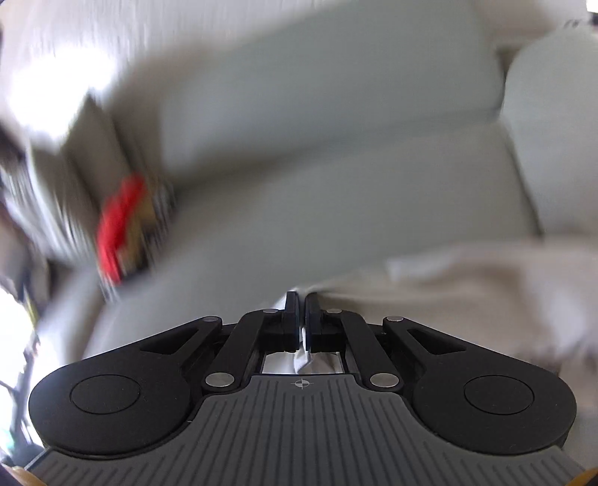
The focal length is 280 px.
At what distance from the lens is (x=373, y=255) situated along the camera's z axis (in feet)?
1.01

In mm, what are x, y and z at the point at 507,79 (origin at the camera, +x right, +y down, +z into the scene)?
(326, -255, 305)

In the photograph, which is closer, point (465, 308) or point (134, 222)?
point (465, 308)

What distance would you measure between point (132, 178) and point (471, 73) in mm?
870

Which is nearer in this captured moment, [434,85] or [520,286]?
[520,286]

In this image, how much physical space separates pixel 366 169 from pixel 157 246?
46.9cm

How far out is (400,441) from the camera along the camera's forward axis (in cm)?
3.8

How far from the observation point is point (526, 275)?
20.0 cm

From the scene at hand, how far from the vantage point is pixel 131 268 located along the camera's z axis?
50.4 centimetres

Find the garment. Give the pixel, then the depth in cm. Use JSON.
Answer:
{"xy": [467, 284], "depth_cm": 23.1}

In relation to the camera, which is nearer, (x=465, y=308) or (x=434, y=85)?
(x=465, y=308)

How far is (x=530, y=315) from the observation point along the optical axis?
174 millimetres

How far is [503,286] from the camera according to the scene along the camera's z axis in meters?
0.21

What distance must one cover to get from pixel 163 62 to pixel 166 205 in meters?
0.40

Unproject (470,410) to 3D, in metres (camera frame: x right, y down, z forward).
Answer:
(0.035, 0.036, 0.042)

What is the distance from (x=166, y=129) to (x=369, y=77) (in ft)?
1.66

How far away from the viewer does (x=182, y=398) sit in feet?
0.16

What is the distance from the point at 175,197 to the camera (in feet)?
2.13
